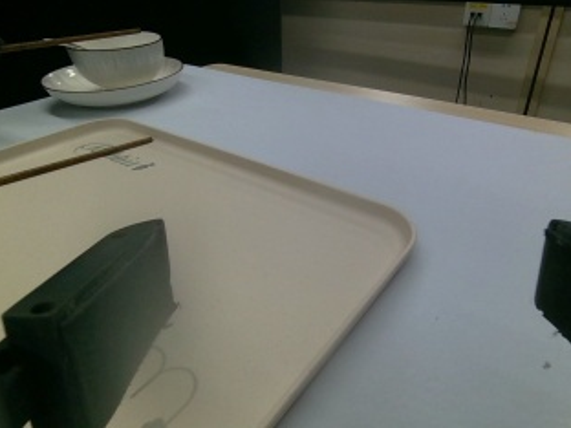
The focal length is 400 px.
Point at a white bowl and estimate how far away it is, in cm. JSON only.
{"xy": [119, 61], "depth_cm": 47.6}
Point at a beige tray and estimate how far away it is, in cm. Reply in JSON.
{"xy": [290, 249], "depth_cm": 25.6}
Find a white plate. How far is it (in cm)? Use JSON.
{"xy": [68, 86], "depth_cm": 50.5}
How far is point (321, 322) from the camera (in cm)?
20.6
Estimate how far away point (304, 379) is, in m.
0.170
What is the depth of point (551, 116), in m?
1.456
